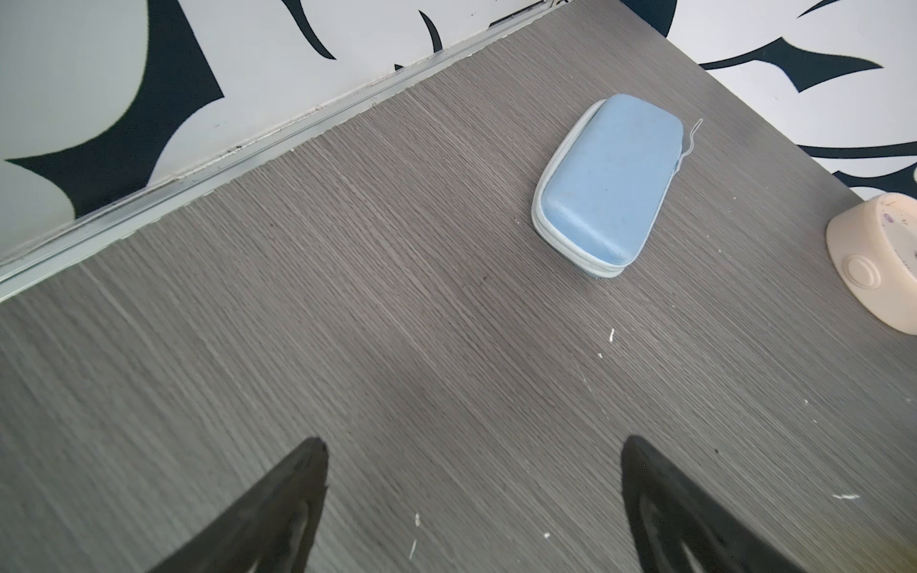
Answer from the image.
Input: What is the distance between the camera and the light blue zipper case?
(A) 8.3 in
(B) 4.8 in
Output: (A) 8.3 in
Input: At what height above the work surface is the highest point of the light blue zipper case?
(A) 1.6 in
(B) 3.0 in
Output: (A) 1.6 in
